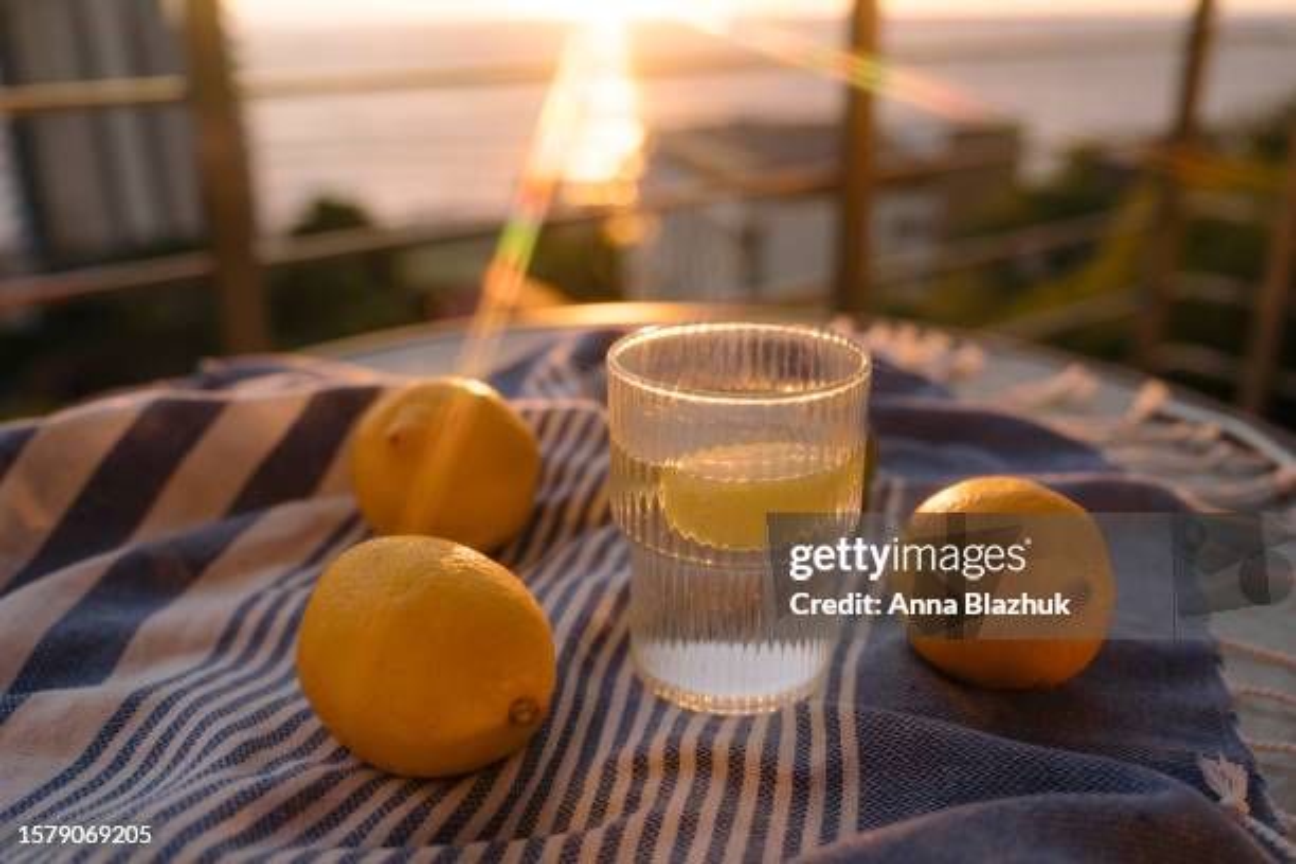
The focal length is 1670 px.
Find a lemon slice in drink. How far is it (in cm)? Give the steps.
Position in the image: (752, 490)
Opposite edges: (661, 505), (862, 471)
Apparent size = √((862 − 661)² + (505 − 471)²) = 204 px
True size ≈ 5.6 cm
Depth = focal length × true size ÷ apparent size = 1670 × 5.6 ÷ 204 = 45.8 cm
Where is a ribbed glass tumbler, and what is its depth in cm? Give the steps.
Position in the image: (723, 494)
Opposite edges: (710, 710), (744, 325)
Apparent size = √((744 − 710)² + (710 − 325)²) = 386 px
True size ≈ 10.9 cm
Depth = focal length × true size ÷ apparent size = 1670 × 10.9 ÷ 386 = 47.2 cm
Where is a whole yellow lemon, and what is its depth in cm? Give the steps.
Position in the image: (424, 657)
Opposite edges: (308, 604), (547, 710)
Apparent size = √((547 − 308)² + (710 − 604)²) = 261 px
True size ≈ 6.6 cm
Depth = focal length × true size ÷ apparent size = 1670 × 6.6 ÷ 261 = 42.2 cm
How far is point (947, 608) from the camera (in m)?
0.462
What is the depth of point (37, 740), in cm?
44.5
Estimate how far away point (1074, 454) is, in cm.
61.0
